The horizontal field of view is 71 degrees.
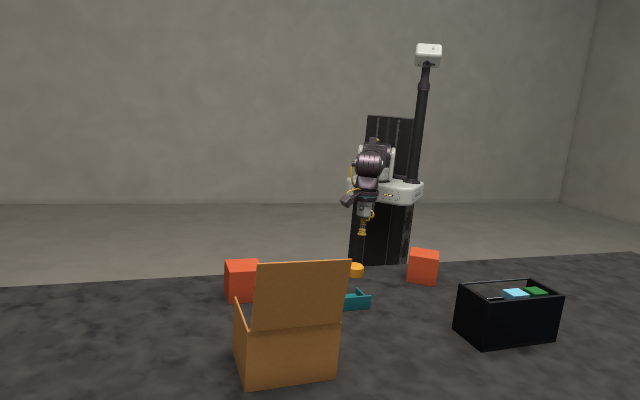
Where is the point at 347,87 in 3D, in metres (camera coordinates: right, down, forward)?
(0.332, -1.358, 5.382)

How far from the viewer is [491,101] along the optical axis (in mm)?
6125

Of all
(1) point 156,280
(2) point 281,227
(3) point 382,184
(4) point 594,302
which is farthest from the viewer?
(2) point 281,227

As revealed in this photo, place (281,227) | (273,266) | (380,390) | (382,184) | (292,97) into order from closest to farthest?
(273,266), (380,390), (382,184), (281,227), (292,97)

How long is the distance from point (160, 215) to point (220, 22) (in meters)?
2.130

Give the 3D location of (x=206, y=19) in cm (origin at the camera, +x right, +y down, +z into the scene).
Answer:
(-119.3, -189.7, 468.5)

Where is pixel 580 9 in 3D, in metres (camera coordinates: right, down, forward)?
(3.662, -2.678, 6.266)

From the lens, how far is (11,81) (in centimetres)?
424.2

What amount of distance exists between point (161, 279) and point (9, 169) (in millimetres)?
4264

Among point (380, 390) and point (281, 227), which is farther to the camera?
point (281, 227)

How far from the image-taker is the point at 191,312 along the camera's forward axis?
965mm

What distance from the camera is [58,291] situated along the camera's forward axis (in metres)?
1.011

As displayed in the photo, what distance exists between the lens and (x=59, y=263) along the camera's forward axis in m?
3.143

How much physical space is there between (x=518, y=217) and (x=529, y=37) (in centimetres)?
248.9

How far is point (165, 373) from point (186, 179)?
4453 millimetres

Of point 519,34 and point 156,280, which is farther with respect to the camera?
point 519,34

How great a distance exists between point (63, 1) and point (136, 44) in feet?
2.338

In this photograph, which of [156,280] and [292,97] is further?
[292,97]

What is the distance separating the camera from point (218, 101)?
4.918m

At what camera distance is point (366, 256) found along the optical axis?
2.480 m

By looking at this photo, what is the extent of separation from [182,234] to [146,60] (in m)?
1.926

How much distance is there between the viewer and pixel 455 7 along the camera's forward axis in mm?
5614

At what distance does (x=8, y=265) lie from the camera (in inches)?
119.75
